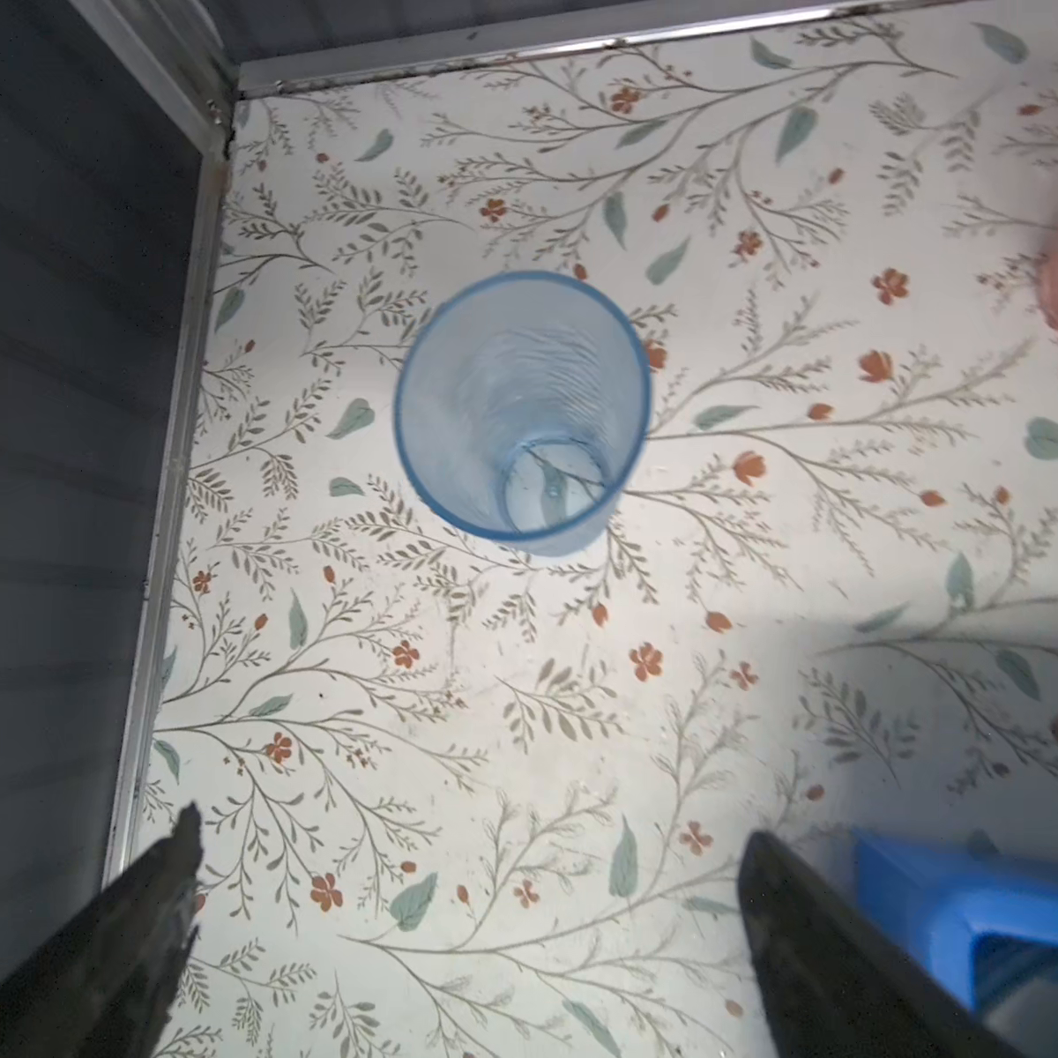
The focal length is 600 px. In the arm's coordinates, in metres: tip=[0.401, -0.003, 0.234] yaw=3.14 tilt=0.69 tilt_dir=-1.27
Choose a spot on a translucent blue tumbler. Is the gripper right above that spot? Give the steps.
Translucent blue tumbler: pixel (526, 358)
Going straight down, the gripper lands at: (558, 716)
Offset right in the picture ≈ -0.001 m
Offset up in the picture ≈ 0.143 m
Picture right, in the arm's axes = (cos(yaw), sin(yaw)) = (cos(3.14), sin(3.14)) = (-1.000, 0.002)
Picture up, in the arm's axes = (-sin(yaw), cos(yaw)) = (-0.002, -1.000)
Move = offset right × picture right + offset up × picture up = -0.001 × (-1.000, 0.002) + 0.143 × (-0.002, -1.000) = (0.001, -0.143) m
Goal = tip + move = (0.401, -0.003) + (0.001, -0.143) = (0.402, -0.146) m
Distance to move = √(0.001² + (-0.143)²) = 0.143 m
Lined up (within 0.02 m)? 0.143 ≥ 0.02, so no
